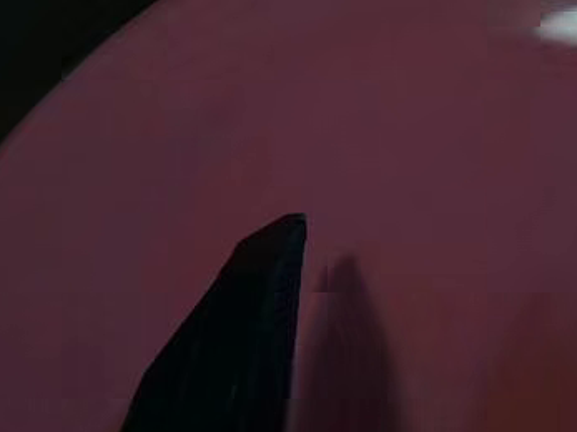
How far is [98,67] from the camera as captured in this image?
15.7 cm

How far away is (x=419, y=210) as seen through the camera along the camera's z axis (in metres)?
0.126

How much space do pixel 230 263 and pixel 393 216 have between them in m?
0.045

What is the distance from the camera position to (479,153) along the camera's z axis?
0.130 m

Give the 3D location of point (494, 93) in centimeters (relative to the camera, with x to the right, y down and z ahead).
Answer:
(4.4, -2.6, 13.7)

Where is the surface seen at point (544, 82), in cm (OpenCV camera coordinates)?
(5.4, -2.8, 13.6)

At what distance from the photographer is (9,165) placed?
0.147m

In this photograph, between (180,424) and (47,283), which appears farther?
(47,283)

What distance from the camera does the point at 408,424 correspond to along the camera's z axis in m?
0.109

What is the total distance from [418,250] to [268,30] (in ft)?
0.217

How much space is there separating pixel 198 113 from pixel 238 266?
2.62 inches

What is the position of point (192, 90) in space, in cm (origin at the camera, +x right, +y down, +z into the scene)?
(-2.1, -2.8, 15.2)

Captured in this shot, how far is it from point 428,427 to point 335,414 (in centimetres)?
1.5

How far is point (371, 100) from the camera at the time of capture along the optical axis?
142mm

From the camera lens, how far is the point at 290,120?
14.4 cm

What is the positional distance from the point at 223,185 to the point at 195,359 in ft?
0.216

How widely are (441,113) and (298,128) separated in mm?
30

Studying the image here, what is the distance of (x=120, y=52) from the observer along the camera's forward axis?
0.159 m

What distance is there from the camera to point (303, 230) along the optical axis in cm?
9.8

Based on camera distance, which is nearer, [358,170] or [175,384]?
[175,384]
